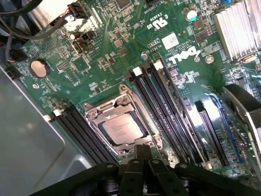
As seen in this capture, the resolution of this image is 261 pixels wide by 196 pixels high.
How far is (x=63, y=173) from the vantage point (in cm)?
21.5

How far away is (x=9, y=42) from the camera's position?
154 mm

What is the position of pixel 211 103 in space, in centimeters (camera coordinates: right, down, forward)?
(8.9, 0.4, 17.5)

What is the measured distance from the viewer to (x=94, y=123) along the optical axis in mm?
216

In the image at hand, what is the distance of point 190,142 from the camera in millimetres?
201

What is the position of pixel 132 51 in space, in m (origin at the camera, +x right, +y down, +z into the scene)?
(0.003, -0.050, 0.164)

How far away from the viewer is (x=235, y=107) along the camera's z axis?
0.126 metres

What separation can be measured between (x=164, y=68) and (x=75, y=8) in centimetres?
9.8

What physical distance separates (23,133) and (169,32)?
197mm

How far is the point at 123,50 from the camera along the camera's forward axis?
16.4 centimetres

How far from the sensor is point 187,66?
0.529 feet

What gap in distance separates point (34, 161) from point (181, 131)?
179 millimetres

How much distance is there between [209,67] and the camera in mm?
158

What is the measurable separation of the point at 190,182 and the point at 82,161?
20.1 cm

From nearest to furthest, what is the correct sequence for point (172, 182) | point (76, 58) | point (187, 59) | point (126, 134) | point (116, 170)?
1. point (172, 182)
2. point (116, 170)
3. point (187, 59)
4. point (76, 58)
5. point (126, 134)

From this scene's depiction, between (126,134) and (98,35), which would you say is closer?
(98,35)

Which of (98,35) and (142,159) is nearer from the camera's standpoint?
(142,159)
